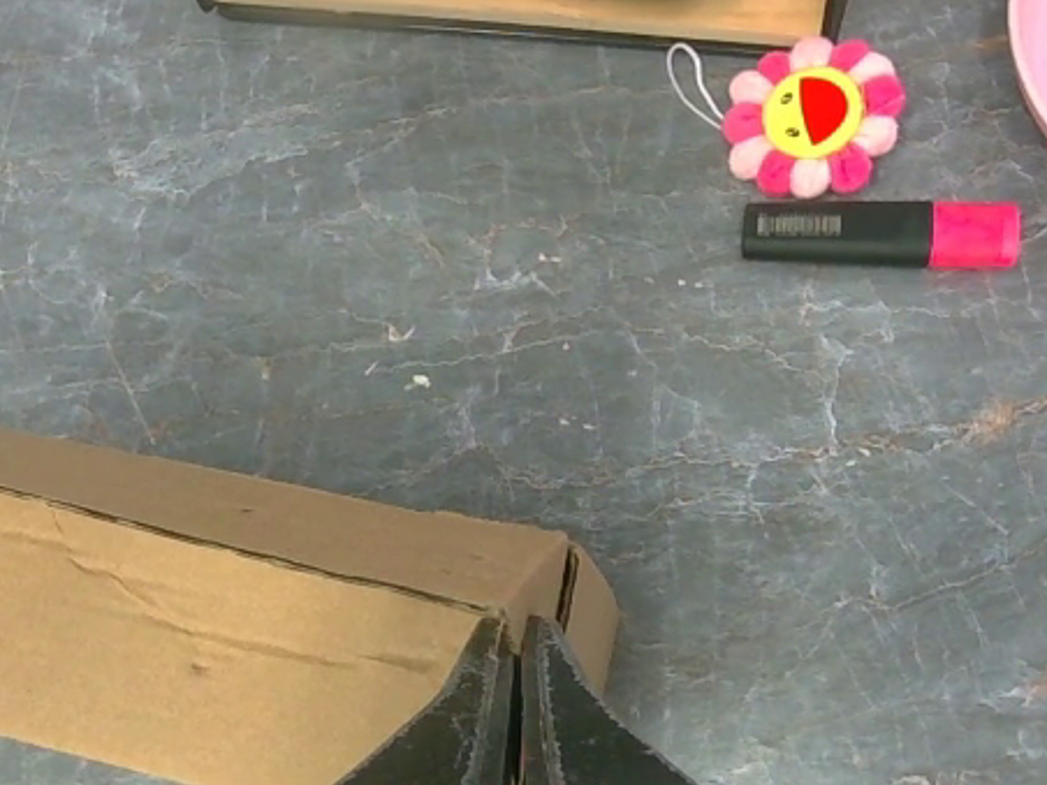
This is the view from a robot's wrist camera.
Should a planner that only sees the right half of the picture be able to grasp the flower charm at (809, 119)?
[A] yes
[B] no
[A] yes
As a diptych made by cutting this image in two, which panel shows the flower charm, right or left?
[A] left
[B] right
[B] right
